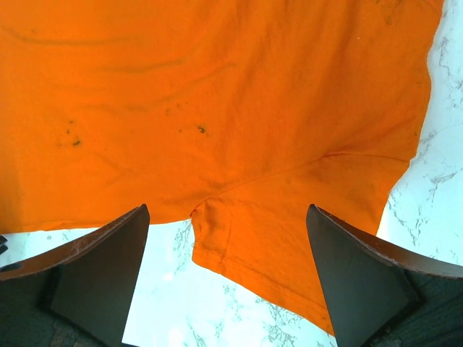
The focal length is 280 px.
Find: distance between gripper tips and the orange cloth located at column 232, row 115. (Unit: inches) Estimated at 5.9 inches.
